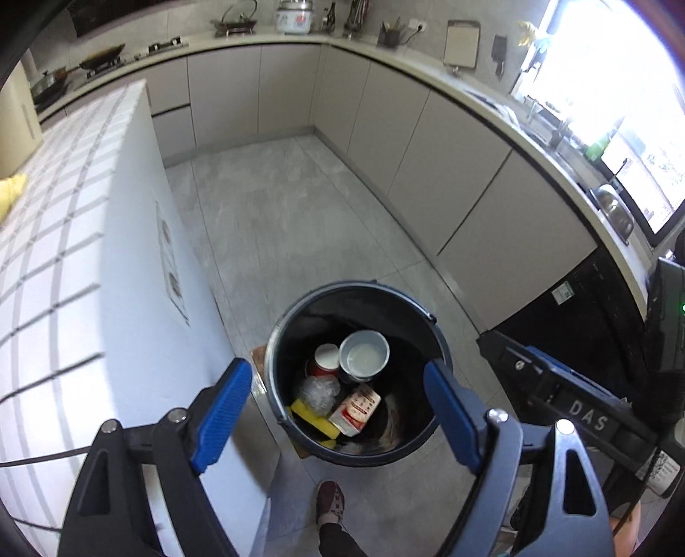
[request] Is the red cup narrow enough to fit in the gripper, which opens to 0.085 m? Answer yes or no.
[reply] Yes
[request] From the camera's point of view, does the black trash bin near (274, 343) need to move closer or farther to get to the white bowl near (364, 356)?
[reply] Farther
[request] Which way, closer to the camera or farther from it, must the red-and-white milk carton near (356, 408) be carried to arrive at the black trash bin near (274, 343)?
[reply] Closer
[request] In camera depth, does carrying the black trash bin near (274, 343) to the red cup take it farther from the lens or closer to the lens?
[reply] Farther
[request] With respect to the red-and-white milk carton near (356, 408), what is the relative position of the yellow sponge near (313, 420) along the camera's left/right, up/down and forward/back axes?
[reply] Left: 0.078 m, down: 0.022 m and back: 0.007 m
